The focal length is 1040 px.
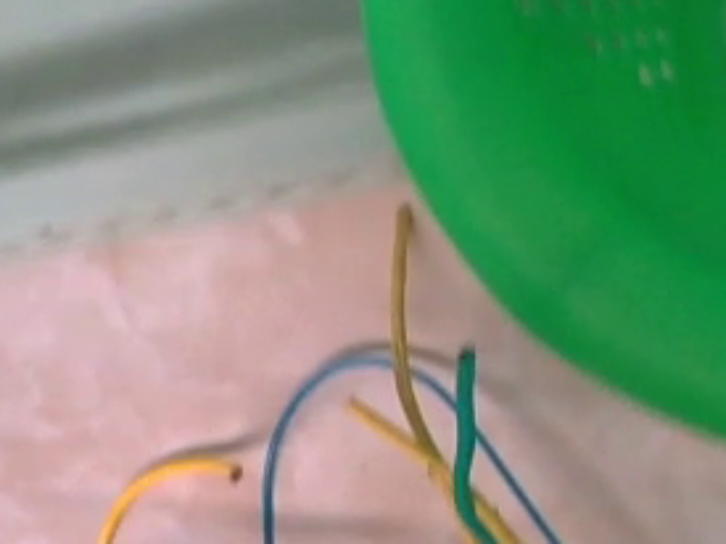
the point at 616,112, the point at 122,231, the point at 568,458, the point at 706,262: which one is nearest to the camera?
the point at 706,262

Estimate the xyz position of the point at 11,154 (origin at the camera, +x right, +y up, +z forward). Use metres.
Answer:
(-0.096, 0.032, 0.284)

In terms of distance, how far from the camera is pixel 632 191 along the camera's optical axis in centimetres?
13.0

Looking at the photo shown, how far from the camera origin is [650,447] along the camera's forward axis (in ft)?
0.689

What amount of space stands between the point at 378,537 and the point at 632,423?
6.2 cm

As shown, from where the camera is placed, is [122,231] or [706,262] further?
[122,231]

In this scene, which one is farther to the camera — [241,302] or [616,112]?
[241,302]

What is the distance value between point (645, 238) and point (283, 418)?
13.8 cm

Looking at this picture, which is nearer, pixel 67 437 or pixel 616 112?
pixel 616 112

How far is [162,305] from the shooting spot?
26.2 cm

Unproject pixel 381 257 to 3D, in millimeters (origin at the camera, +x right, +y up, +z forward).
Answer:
(4, 3, 239)

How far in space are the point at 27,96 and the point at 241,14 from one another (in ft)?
0.226

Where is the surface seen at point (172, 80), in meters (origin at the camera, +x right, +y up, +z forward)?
(-0.048, 0.049, 0.264)

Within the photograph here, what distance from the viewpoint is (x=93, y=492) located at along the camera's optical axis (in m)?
0.265

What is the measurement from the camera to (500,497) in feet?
0.727

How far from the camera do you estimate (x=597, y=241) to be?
123 mm

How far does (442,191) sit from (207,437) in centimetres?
14.0

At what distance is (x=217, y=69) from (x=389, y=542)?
121 millimetres

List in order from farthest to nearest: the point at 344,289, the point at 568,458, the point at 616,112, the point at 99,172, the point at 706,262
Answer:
1. the point at 344,289
2. the point at 568,458
3. the point at 99,172
4. the point at 616,112
5. the point at 706,262

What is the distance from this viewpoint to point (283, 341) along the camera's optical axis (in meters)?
0.247

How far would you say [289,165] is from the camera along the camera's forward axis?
15.7 centimetres

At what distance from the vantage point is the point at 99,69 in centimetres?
27.4
